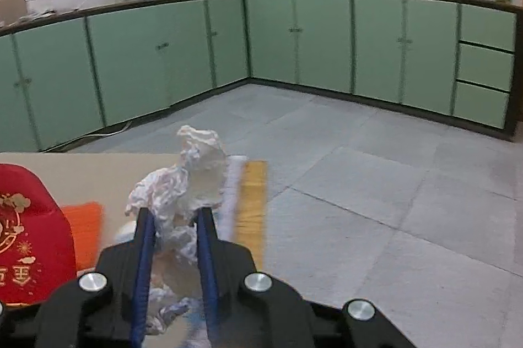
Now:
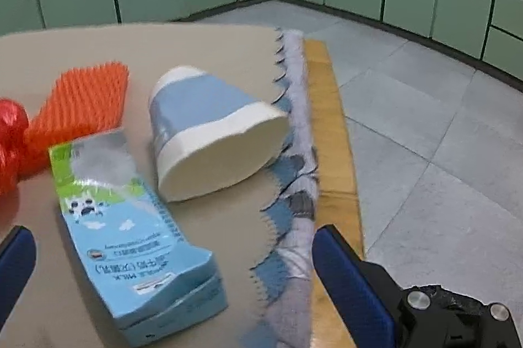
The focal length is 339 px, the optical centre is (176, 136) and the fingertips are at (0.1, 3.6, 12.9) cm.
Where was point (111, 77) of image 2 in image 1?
[89, 217]
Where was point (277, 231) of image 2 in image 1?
[190, 327]
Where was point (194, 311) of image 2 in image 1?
out of view
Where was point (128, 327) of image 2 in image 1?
out of view
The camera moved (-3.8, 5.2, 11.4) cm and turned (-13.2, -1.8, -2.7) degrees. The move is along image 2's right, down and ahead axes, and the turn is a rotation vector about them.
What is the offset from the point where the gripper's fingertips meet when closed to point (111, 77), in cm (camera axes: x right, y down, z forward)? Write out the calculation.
Match in image 1: (89, 217)
Lens distortion: too large to triangulate
Estimated depth ≈ 29.3 cm
Right of the camera = (x - centre x) · depth / focal length = (111 - 176) · 29.3 / 339 = -5.6 cm
Down from the camera = (y - centre y) · depth / focal length = (77 - 136) · 29.3 / 339 = -5.1 cm
Offset = (right, down, depth) - fingertips = (-5.6, -5.1, 29.3) - (0.1, 3.6, 12.9) = (-5.7, -8.7, 16.4) cm
Would closing now pinch that exact spot? no
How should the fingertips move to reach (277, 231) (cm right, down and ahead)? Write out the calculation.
Match in image 1: (190, 327)
Lens distortion: significant, but it mostly cancels in the depth
Corrected for the turn = (190, 327) rotated by (13.2, 1.8, 2.7) degrees = (192, 235)
Shift in x = 192 - 277 = -85 px
Pixels from centre = 192 - 176 = 16 px
Depth = (focal length · move right - pixels from centre · move ahead) / shift = (339 · (-3.8) - 16 · 11.4) / (-85) = (-1288.2 - 182.4) / (-85) = -1470.6 / (-85) = 17.3 cm
Right of the camera ≈ 5.5 cm
Down from the camera ≈ 5.2 cm
Offset = (right, down, depth) - fingertips = (5.5, 5.2, 17.3) - (0.1, 3.6, 12.9) = (5.4, 1.6, 4.4) cm
Would closing now pinch that exact spot? no
